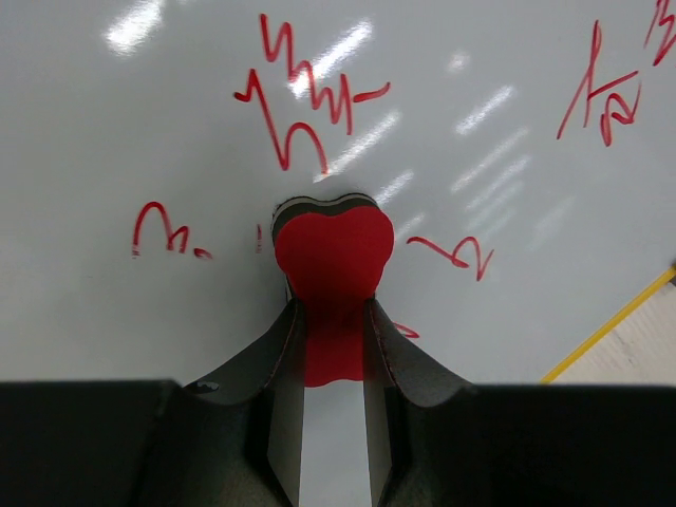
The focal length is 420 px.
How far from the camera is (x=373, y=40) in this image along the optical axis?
0.414 ft

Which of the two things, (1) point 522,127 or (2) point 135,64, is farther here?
(1) point 522,127

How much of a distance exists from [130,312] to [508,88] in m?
0.154

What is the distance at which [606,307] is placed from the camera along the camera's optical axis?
22.3 cm

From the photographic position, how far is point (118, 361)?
0.150 meters

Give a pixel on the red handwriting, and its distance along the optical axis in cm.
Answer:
(314,94), 12.9 cm

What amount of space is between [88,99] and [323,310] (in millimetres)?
92

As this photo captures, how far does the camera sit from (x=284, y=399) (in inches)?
3.54

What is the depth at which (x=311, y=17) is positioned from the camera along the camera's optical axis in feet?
0.390

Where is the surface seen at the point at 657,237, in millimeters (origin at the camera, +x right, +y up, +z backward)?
(157, 11, -203)

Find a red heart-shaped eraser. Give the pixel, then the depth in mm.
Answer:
(334,248), 132 mm

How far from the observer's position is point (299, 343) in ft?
0.385

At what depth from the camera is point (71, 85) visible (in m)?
0.109

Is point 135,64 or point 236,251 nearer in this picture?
point 135,64

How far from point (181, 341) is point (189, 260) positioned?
0.034 m

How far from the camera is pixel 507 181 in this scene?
0.538 ft

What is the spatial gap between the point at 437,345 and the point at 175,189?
13.3cm

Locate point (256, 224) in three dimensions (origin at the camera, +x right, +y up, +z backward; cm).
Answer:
(-2.9, 1.2, -14.2)

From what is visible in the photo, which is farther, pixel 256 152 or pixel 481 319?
pixel 481 319
